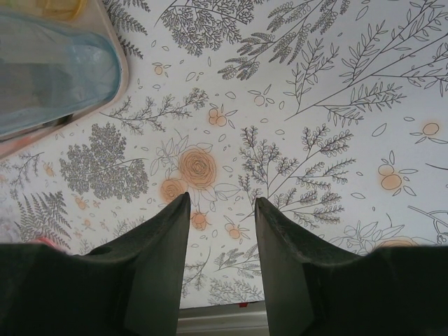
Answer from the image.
Work out how far left or right the pale beige tray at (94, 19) is from the claw.
(A) right: 0.114m (B) left: 0.114m
Answer: (B)
how much further forward from the gripper tips to the pale beige tray
(A) 0.073m (B) 0.170m (C) 0.111m (D) 0.258m
Answer: (B)
